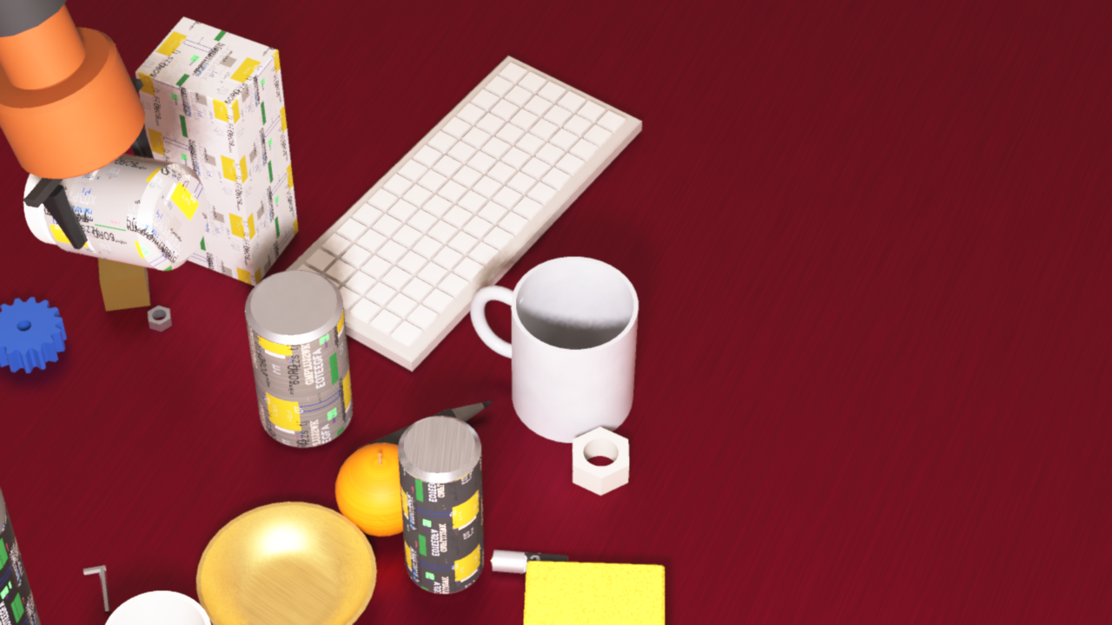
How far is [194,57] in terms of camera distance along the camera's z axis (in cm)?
160.5

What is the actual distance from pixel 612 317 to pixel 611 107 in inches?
9.97

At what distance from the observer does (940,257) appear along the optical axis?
1745mm

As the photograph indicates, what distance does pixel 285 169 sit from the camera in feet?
5.556

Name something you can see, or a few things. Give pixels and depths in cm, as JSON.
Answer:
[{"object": "nut", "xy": [605, 448], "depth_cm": 161.3}, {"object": "keyboard", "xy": [464, 207], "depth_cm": 175.2}]

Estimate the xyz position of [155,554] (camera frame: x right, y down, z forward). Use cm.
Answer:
(-27.1, 16.4, 156.3)

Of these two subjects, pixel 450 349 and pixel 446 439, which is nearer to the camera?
pixel 446 439

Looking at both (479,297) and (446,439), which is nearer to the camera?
(446,439)

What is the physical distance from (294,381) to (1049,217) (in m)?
0.609

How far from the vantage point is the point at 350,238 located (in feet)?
5.671

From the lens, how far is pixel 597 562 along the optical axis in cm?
152.2

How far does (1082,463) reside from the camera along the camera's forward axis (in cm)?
162.0

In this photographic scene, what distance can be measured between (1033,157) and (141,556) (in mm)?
761

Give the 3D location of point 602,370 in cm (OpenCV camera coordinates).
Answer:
(3.2, 3.9, 157.2)

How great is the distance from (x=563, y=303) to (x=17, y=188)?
1.488ft

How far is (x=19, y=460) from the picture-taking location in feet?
5.290

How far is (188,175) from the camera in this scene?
1367 millimetres

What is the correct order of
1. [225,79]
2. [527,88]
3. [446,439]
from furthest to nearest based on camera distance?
[527,88] → [225,79] → [446,439]
